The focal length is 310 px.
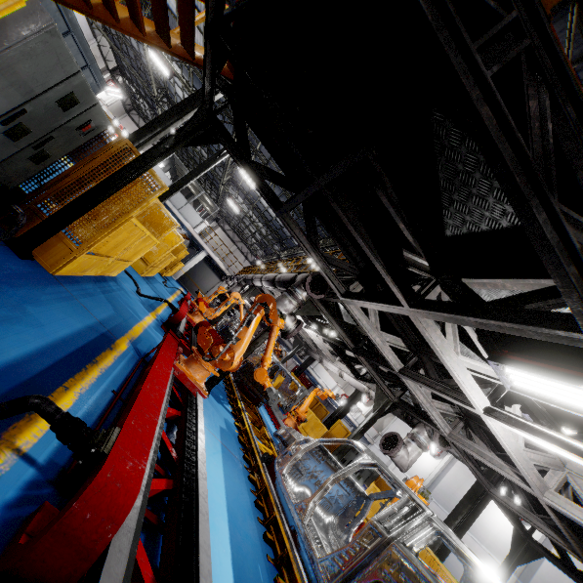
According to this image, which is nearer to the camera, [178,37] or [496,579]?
[496,579]

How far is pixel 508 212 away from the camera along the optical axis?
296 cm

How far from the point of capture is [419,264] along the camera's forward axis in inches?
162

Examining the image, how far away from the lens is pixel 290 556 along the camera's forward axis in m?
3.97

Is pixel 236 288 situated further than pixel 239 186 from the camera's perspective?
No

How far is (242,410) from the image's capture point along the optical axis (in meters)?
8.36

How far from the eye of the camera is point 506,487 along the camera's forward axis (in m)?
7.62

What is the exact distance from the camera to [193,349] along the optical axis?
17.9ft

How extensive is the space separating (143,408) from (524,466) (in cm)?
568

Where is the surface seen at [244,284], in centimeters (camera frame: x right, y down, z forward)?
(-235, -36, 1566)

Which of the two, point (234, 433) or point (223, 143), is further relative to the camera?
point (234, 433)

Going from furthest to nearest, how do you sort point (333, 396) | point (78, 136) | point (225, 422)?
point (333, 396), point (225, 422), point (78, 136)

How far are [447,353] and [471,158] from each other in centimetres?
262

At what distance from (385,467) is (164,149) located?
5576 millimetres

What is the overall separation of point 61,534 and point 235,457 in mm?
4777

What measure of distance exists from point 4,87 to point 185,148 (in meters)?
32.0

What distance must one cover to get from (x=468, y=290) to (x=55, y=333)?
188 inches

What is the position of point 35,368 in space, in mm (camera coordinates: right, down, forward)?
(-2343, 704, 2873)

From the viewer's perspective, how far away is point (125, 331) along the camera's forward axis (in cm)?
581

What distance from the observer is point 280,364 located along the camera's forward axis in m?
9.86

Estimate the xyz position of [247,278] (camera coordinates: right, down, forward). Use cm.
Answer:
(-206, -61, 1466)

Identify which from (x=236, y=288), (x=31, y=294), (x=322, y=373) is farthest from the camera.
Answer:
(x=322, y=373)

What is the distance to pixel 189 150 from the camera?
30.7 meters
